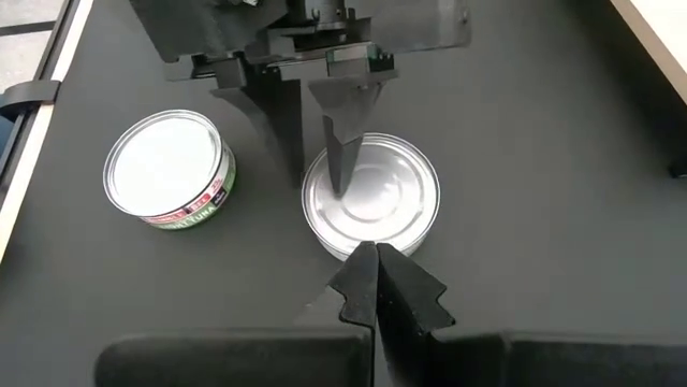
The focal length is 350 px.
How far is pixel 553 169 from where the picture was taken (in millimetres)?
249

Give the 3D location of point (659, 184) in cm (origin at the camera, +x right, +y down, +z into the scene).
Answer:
(21.7, -0.8, 23.7)

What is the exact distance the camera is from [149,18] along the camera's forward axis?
0.137 metres

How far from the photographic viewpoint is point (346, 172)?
20.6 centimetres

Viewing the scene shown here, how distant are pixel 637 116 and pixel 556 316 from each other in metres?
0.170

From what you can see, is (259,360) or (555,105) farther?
(555,105)

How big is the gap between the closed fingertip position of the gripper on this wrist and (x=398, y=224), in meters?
0.102

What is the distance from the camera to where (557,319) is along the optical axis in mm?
208

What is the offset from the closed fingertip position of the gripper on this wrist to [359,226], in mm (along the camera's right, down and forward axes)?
(-2, 0, 103)

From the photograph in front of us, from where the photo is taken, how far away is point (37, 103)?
32.0cm

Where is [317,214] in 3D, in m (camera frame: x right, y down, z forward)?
(-0.017, 0.012, 0.217)

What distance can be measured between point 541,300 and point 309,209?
6.08 inches

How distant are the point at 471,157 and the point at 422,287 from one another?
0.207 meters

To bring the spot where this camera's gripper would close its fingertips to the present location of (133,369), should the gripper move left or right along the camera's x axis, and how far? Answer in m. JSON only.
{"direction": "left", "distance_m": 0.031}

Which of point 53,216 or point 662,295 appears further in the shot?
point 53,216

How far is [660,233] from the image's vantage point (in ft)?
0.732

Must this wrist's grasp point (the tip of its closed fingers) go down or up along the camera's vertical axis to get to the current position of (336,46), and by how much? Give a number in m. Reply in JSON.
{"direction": "up", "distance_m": 0.092}

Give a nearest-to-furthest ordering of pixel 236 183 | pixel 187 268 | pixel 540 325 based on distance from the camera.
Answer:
pixel 540 325
pixel 187 268
pixel 236 183

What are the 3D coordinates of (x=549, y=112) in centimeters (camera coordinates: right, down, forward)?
(15.9, -6.5, 26.9)

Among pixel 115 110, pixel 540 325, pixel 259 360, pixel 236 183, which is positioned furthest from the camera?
pixel 115 110

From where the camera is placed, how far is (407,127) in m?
0.275

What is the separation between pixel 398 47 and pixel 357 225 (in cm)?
10.6

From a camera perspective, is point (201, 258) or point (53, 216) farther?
point (53, 216)

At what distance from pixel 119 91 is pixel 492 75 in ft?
1.098

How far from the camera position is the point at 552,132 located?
261 millimetres

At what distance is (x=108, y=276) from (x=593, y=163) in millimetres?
357

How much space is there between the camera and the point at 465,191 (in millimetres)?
248
